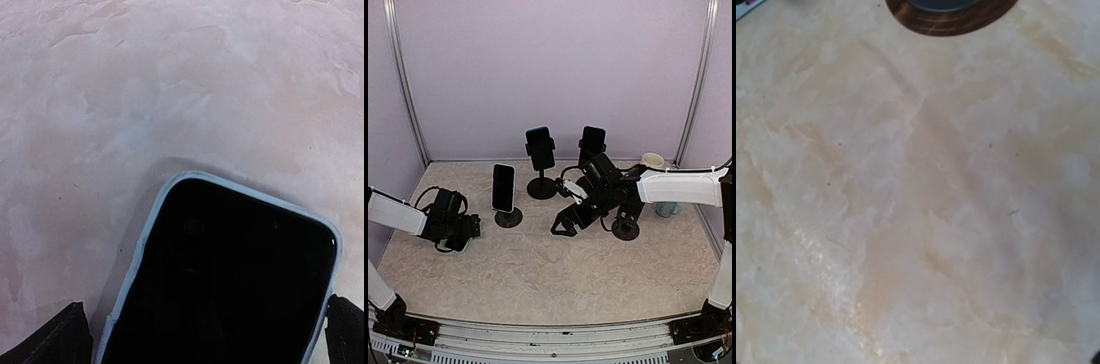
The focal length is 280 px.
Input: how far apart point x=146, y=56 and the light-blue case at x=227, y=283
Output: 11.0 cm
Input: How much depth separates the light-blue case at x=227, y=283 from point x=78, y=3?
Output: 5.0 cm
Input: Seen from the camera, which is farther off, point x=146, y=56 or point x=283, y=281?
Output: Point x=146, y=56
